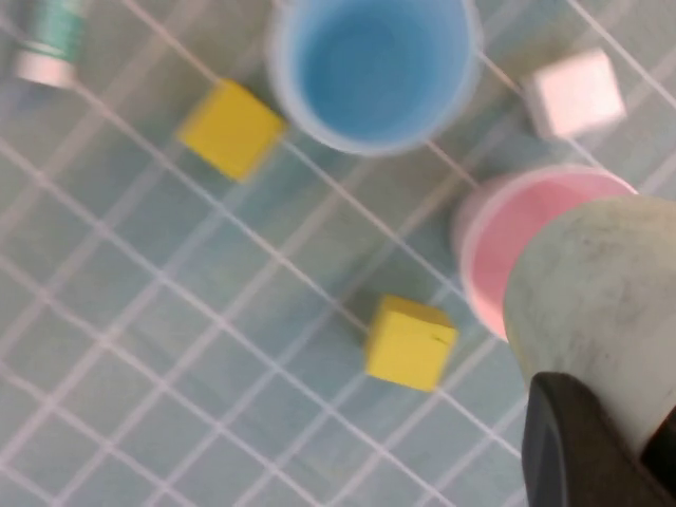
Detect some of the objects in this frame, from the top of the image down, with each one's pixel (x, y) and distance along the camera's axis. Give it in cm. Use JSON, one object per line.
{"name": "green and white tube", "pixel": [48, 57], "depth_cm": 30.7}
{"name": "blue cup", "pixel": [365, 77], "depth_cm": 32.7}
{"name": "white cube", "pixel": [571, 97], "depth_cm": 29.7}
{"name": "yellow cube", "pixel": [231, 130], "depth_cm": 29.5}
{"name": "pink cup", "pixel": [491, 228], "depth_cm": 25.1}
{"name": "yellow cube", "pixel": [409, 343], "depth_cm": 31.4}

